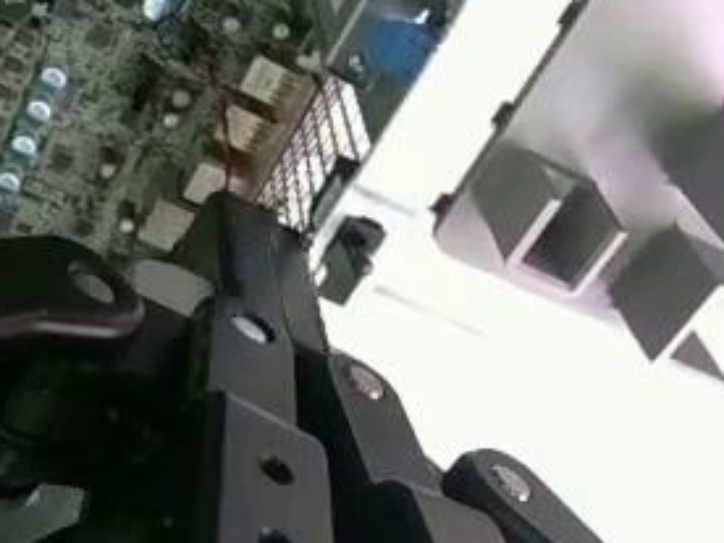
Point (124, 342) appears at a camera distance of 107 mm.
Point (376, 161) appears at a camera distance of 199 mm.
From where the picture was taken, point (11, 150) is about 344 mm away.
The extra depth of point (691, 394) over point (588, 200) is 79 mm.
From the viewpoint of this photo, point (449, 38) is 189 mm away.
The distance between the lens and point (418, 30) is 214 mm.
